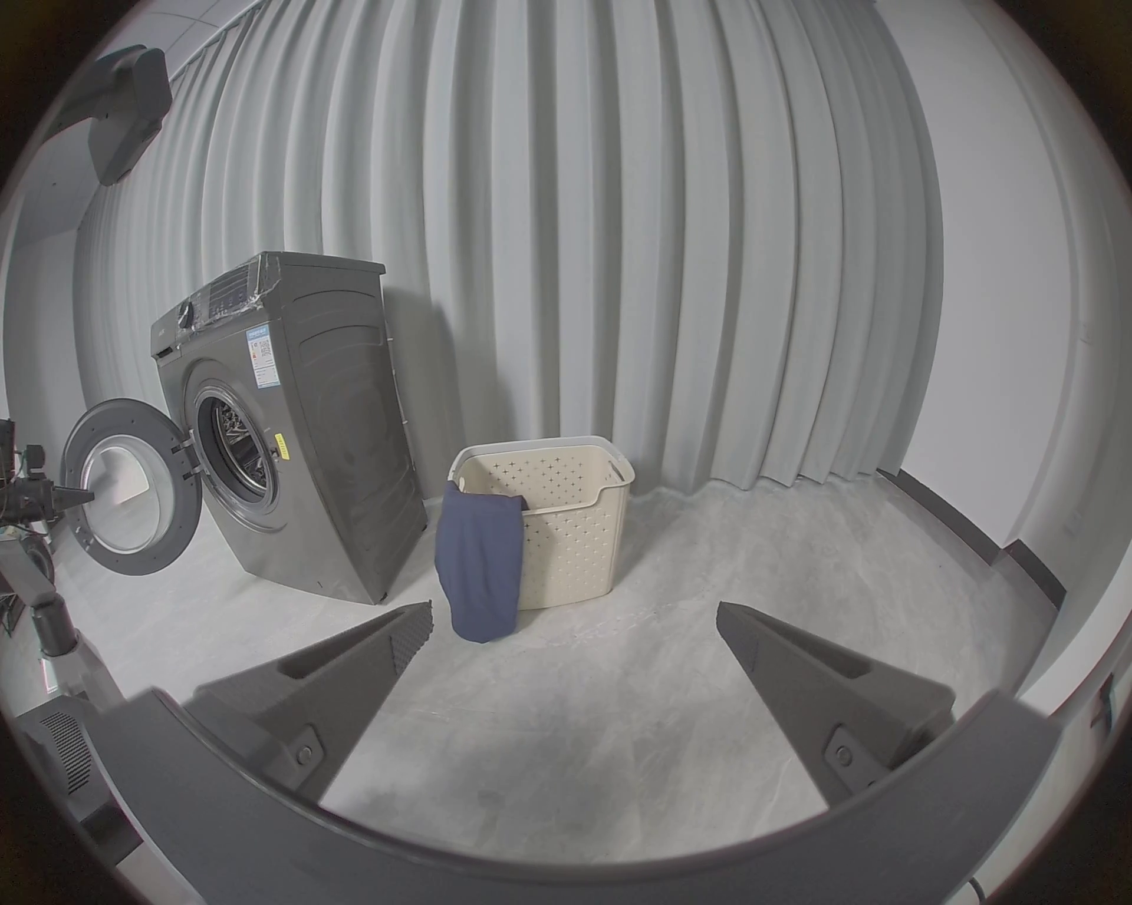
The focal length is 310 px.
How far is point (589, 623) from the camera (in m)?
0.673
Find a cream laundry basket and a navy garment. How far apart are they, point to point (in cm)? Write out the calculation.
Cream laundry basket: pixel (575, 482), depth ≈ 84.4 cm
Navy garment: pixel (481, 526), depth ≈ 52.8 cm
Difference across the image ≈ 18.4 cm
Depth difference = 84.4 − 52.8 = 31.6 cm
Total distance = √(difference across the image² + depth difference²) = √(18.4² + 31.6²) = 36.6 cm
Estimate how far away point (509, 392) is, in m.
1.018
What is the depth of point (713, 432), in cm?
107.1
